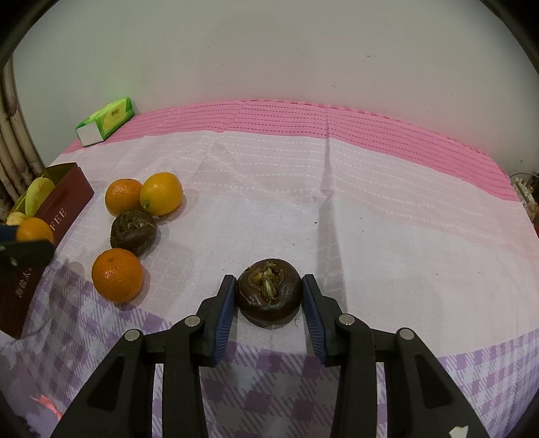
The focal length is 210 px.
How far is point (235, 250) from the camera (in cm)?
14.4
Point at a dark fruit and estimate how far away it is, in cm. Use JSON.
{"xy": [270, 289], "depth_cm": 10.1}
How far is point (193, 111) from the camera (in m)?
0.34
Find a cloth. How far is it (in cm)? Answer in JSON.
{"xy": [407, 225], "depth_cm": 15.4}
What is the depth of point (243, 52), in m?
0.28
